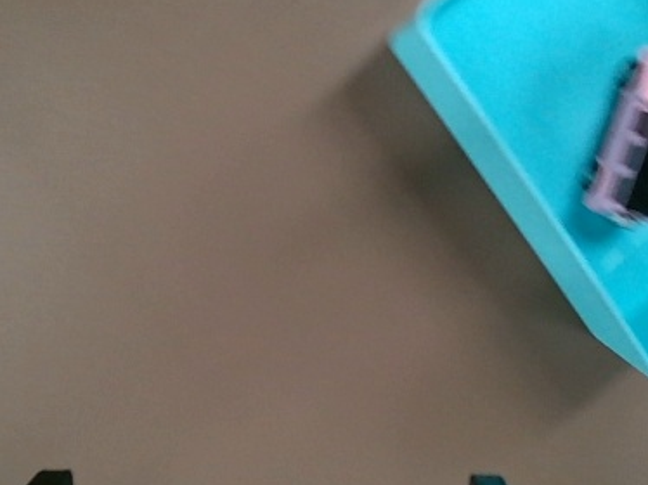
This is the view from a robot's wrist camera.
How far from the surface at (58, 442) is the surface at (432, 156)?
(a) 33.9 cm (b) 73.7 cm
a
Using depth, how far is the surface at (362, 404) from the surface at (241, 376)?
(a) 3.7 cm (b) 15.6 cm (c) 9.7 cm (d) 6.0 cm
c
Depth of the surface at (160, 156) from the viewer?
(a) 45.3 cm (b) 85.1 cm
a
